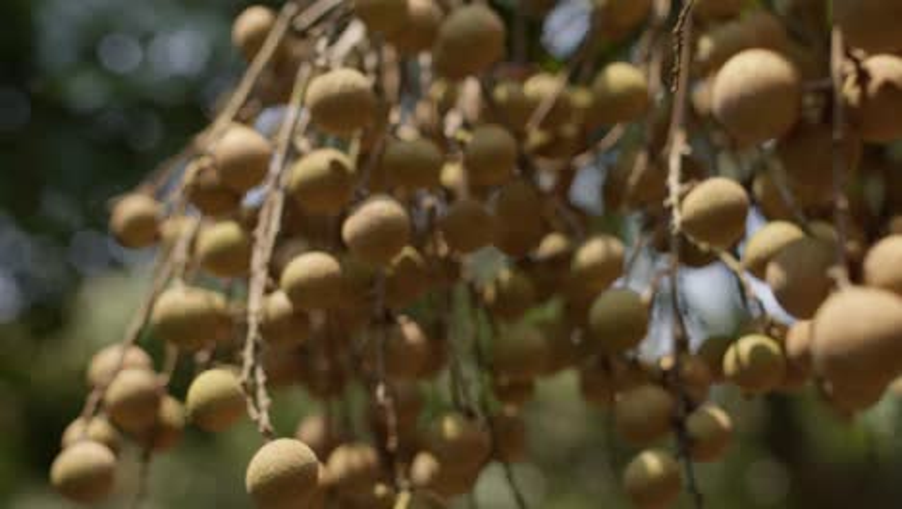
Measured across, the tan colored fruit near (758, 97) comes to 2.5 cm.
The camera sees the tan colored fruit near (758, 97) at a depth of 45.8 cm.
